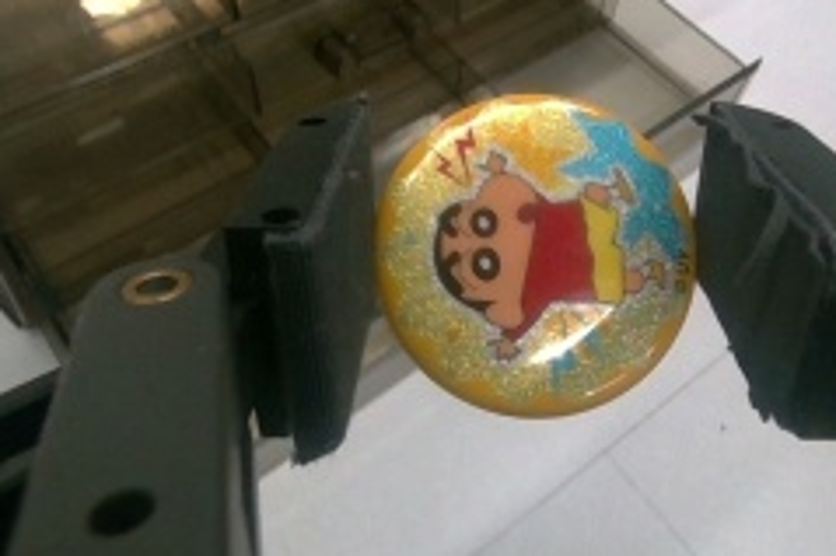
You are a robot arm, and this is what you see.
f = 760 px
Q: Before the grasp: does the round cartoon badge fit within a 7 centimeters grip aperture?
A: No
B: Yes
A: B: Yes
Q: From this vantage point, how far off is the round cartoon badge?
A: 20.1 centimeters
B: 10.5 centimeters
A: B: 10.5 centimeters
